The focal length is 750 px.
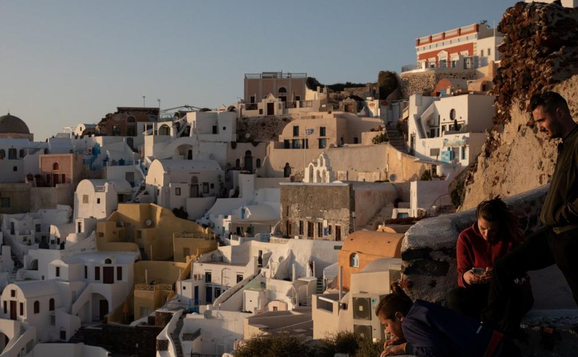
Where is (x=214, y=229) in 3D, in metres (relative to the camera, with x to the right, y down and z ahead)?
(-3.10, 2.15, 31.30)

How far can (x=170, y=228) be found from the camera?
3161cm

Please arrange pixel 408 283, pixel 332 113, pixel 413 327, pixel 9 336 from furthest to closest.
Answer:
1. pixel 332 113
2. pixel 9 336
3. pixel 408 283
4. pixel 413 327

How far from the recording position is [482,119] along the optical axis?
26782mm

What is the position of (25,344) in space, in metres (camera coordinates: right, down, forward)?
(-8.78, 5.54, 24.96)

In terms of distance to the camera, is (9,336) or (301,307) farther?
(9,336)

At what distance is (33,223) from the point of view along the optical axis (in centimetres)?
3482

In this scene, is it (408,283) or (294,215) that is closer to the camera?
(408,283)

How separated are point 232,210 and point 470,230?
93.3ft

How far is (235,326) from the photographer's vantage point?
2157 centimetres

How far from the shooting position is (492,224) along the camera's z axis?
150 inches

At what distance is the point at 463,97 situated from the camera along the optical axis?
26.7 m

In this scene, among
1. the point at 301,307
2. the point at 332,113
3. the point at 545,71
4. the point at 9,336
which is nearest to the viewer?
the point at 545,71

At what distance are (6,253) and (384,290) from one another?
2398 cm

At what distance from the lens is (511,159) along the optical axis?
8411 millimetres

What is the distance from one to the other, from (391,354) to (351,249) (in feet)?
45.1

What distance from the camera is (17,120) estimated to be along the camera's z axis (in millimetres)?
48731

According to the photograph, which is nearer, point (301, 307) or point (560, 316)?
point (560, 316)

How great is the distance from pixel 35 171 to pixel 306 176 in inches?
659

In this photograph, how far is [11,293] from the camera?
86.4 ft

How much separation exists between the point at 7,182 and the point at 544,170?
3601 cm

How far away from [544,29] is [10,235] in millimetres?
30776

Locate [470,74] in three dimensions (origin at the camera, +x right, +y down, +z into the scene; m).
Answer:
(10.31, -5.90, 42.30)
